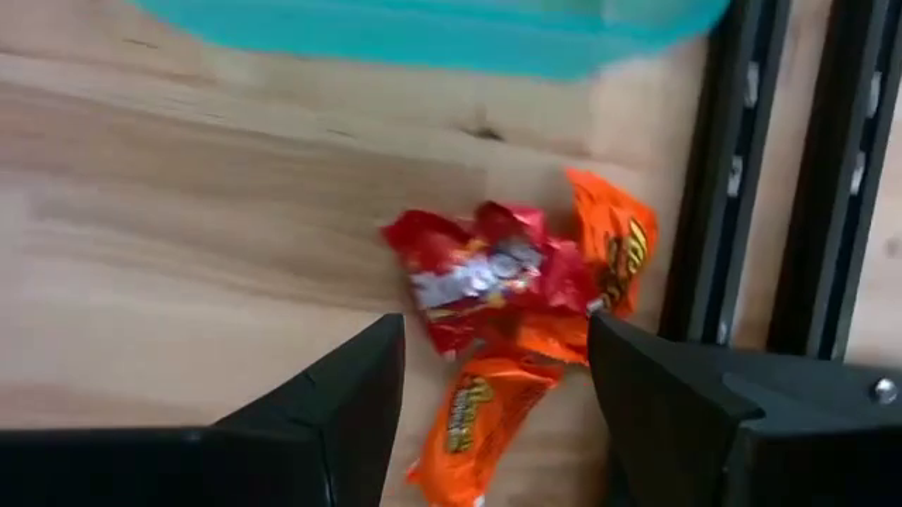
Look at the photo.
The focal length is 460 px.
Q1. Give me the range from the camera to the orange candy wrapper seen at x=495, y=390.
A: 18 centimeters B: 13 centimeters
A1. A

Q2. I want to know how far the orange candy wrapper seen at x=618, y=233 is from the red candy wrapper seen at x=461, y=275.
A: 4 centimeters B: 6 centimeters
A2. B

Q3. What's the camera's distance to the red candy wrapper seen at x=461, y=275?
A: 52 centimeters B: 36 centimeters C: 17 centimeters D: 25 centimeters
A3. C

